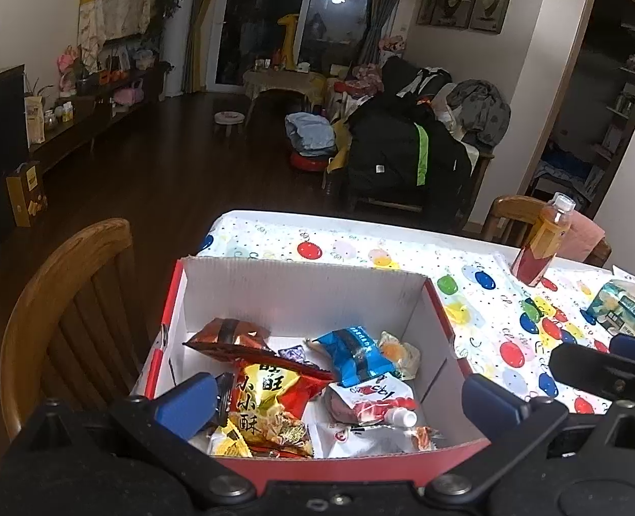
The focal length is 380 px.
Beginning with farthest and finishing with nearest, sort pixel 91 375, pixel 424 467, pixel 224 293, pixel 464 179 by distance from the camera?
pixel 464 179 > pixel 91 375 > pixel 224 293 > pixel 424 467

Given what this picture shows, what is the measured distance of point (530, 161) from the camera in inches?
85.15

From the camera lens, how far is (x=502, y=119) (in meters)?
1.978

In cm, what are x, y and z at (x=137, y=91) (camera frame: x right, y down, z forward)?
(-183.0, -170.2, 324.3)

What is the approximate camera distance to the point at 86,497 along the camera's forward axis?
0.044 m

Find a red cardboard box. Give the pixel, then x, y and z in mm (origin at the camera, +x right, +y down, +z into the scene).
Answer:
(299, 292), at (-20, 38, 420)

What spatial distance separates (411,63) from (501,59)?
6.798 feet

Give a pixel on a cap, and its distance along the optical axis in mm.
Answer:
[401,418], 306 mm

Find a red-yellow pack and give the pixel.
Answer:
[273,389]

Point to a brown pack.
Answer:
(225, 336)

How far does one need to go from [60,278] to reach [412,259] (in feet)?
1.883

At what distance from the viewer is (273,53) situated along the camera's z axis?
4269mm

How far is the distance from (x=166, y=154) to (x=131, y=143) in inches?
17.69

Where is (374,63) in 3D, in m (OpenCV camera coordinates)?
(0.689, -2.530, 4.384)

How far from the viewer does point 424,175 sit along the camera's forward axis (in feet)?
6.715

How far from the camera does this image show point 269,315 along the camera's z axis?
43.2 cm

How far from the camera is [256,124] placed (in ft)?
11.333

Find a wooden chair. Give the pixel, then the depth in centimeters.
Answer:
[71,307], 50.5 centimeters

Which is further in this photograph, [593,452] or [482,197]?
[482,197]

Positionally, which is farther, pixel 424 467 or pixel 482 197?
pixel 482 197

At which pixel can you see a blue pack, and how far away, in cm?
(354, 354), 38.5 cm

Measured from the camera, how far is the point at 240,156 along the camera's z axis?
278.4 centimetres

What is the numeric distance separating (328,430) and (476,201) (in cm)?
229.3
